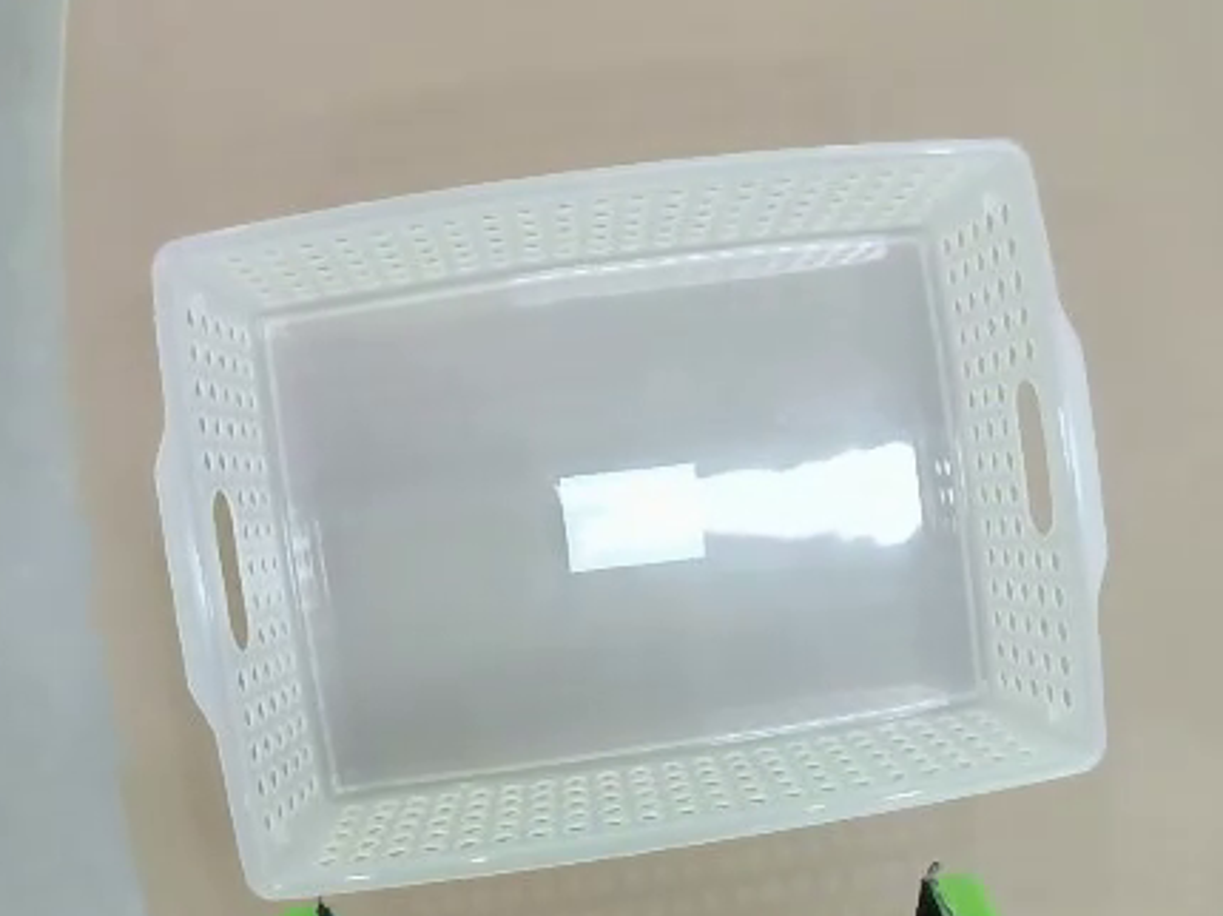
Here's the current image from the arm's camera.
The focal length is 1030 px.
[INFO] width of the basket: 21.4 cm
